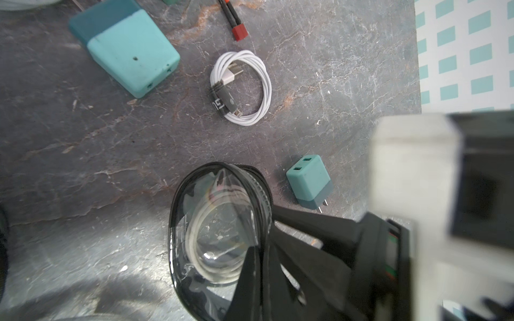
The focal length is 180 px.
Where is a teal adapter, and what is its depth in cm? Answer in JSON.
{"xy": [309, 179], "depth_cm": 19.4}
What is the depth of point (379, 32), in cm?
33.1
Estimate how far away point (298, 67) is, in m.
0.223
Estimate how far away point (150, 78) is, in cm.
11.8
